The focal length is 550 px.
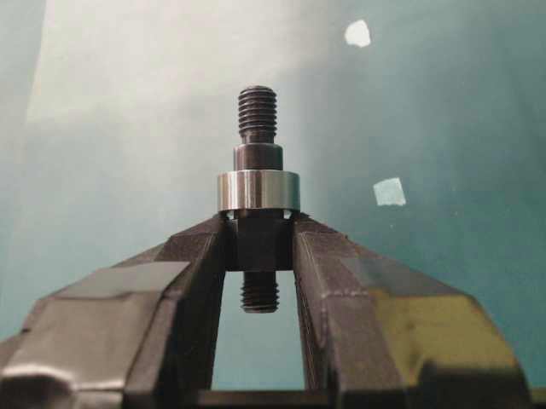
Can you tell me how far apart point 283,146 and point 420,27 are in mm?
90

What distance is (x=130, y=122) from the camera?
0.924ft

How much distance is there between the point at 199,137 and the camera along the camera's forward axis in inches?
10.58

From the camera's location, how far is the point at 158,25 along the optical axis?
0.306 meters

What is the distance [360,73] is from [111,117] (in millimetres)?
128

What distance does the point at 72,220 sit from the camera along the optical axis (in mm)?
264

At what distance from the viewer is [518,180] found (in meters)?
0.228

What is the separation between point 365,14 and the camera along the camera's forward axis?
0.917ft

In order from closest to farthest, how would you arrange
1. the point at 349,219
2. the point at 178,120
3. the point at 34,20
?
the point at 349,219
the point at 178,120
the point at 34,20

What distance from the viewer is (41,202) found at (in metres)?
0.272

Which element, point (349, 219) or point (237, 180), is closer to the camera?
point (237, 180)

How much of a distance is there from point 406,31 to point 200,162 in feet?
0.390

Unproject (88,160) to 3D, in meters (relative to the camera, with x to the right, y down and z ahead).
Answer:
(-0.090, -0.026, 0.277)

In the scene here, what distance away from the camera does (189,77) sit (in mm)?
286

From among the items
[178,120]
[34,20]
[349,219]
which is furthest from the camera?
[34,20]

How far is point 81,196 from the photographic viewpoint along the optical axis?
26.9cm

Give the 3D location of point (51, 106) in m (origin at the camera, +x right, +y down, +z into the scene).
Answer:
(-0.117, -0.057, 0.297)

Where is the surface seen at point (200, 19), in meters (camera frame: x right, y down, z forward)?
(-0.037, -0.105, 0.302)

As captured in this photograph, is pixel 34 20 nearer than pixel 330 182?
No

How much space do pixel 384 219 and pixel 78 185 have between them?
14.8 centimetres

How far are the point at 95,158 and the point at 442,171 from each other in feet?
0.544

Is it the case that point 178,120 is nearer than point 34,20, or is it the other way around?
point 178,120

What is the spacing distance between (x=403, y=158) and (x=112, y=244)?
5.39 inches
